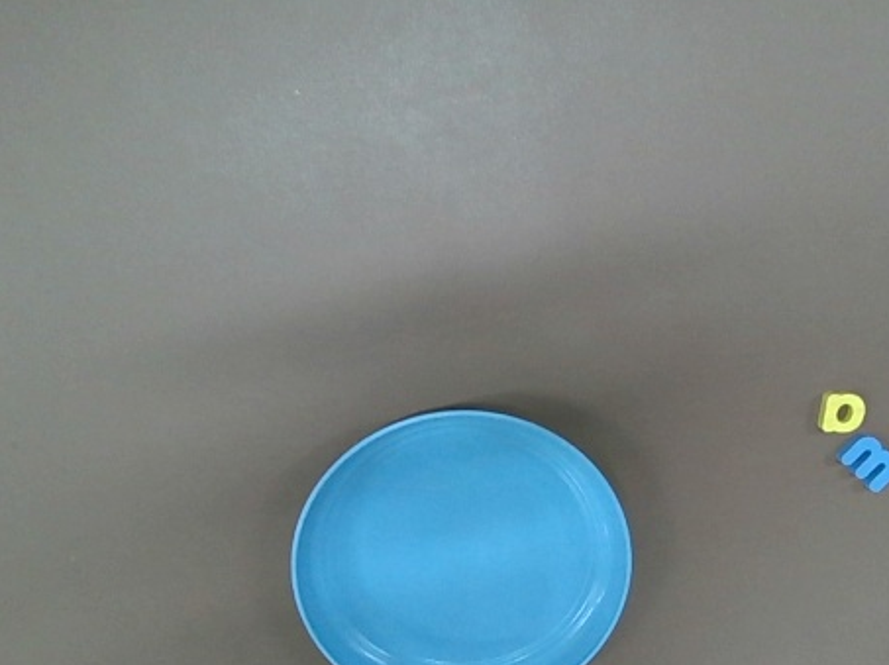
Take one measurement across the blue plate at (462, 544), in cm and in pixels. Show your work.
Actual size ≈ 19.7 cm
Opposite edges: (293, 562), (630, 562)
Size in pixels = 630 - 293 = 337 px
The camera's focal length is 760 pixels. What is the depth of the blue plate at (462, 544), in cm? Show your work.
Depth = focal length · actual size / size in pixels = 760 · 19.7 / 337 = 44.4 cm
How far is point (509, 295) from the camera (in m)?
0.422
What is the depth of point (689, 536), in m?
0.474
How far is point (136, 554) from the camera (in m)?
0.451
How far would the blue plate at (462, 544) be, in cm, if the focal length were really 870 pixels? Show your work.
Depth = focal length · actual size / size in pixels = 870 · 19.7 / 337 = 50.9 cm
